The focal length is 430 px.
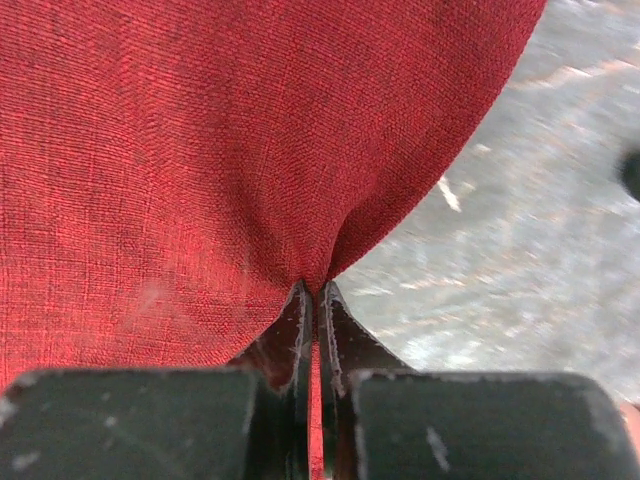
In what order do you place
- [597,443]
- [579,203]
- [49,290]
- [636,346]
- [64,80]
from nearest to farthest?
[597,443], [64,80], [49,290], [579,203], [636,346]

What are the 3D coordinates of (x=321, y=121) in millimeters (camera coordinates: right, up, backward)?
(0, 35, -127)

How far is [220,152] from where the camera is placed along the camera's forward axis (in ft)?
0.40

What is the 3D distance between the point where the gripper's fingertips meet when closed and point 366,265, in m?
0.02

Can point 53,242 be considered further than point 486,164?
No

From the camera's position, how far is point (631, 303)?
0.760 feet

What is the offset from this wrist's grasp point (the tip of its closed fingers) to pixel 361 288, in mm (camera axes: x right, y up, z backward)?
(17, -1, -15)

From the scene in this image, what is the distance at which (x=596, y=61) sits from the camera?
0.15 m

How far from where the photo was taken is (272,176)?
0.13 metres

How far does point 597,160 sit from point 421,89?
0.302 ft

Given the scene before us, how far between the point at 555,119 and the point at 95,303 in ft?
0.55

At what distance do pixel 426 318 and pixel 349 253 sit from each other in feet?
0.20

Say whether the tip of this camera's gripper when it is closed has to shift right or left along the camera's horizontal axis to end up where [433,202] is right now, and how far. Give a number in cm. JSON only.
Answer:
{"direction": "right", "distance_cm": 4.2}

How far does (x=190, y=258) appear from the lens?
134mm

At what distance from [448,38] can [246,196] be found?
0.07 m

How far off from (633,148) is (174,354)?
7.72 inches

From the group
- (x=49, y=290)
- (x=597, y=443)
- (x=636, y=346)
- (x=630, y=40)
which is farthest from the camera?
(x=636, y=346)

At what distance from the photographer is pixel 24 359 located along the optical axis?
0.13 metres

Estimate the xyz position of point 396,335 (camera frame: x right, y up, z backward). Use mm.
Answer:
(33, -41, -184)

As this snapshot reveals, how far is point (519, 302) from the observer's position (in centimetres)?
20.0

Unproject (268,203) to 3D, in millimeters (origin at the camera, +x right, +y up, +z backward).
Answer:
(-16, 11, -134)

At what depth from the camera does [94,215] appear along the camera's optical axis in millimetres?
119

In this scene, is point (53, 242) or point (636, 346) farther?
point (636, 346)

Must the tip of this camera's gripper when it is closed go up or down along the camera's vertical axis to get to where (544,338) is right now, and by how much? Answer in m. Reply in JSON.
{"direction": "down", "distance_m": 0.033}

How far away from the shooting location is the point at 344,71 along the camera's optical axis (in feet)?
0.40

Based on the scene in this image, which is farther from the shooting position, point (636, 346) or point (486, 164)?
point (636, 346)
